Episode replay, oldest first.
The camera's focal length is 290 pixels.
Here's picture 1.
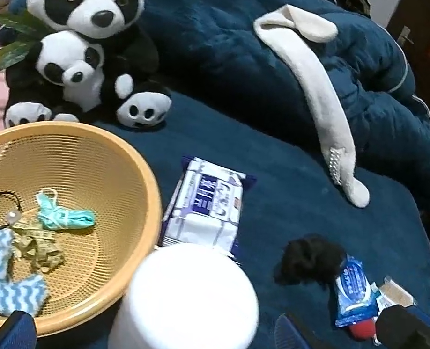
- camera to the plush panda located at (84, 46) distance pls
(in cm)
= 40.3
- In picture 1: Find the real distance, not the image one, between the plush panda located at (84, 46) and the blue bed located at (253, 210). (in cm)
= 38.5
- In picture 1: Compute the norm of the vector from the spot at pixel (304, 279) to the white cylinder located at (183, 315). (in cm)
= 28.2
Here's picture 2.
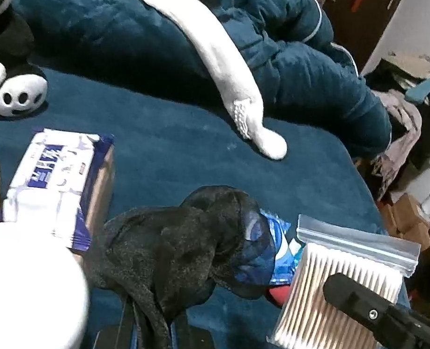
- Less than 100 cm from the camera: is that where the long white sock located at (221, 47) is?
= Yes
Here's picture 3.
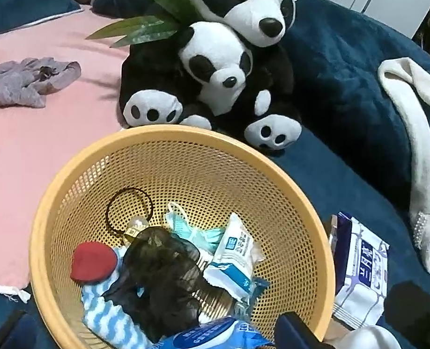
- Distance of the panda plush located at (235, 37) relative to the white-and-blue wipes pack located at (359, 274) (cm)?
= 33.9
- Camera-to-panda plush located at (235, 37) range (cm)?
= 38.8
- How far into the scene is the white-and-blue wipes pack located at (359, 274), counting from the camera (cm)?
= 25.7
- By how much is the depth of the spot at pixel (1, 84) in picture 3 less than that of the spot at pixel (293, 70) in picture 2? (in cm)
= 29.3
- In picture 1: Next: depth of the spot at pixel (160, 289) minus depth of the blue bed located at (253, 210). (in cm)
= -29.9
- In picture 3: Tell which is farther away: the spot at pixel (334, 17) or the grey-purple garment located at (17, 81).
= spot at pixel (334, 17)
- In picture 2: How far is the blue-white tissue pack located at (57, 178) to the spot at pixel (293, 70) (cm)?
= 61.8
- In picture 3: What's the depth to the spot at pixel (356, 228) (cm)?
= 30.0
